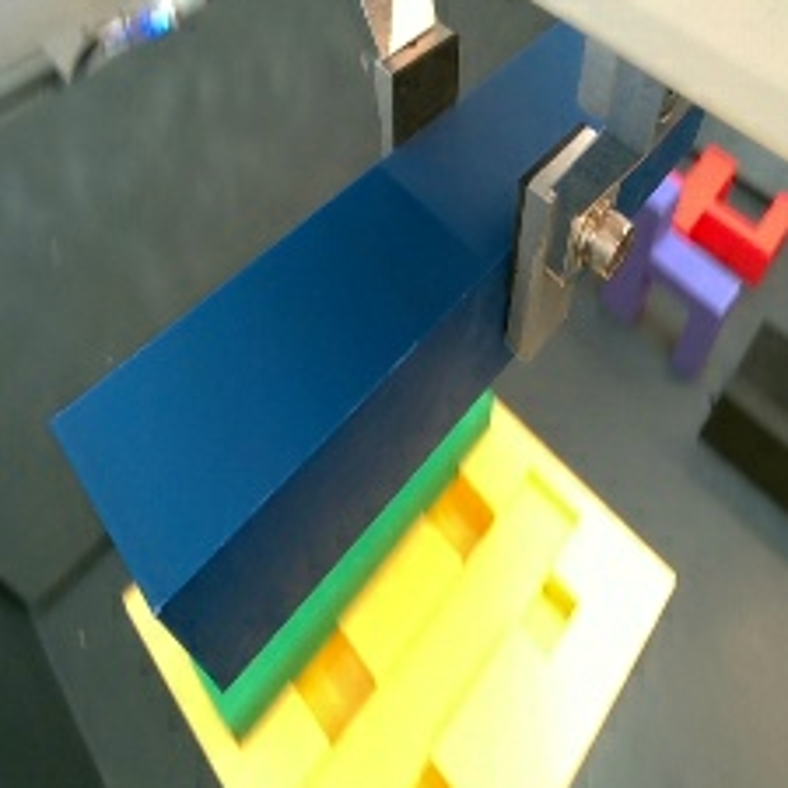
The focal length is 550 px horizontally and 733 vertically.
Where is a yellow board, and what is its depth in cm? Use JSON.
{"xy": [485, 660], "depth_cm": 30.9}
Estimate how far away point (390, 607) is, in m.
0.315
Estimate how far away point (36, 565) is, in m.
0.361
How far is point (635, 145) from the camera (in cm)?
11.5
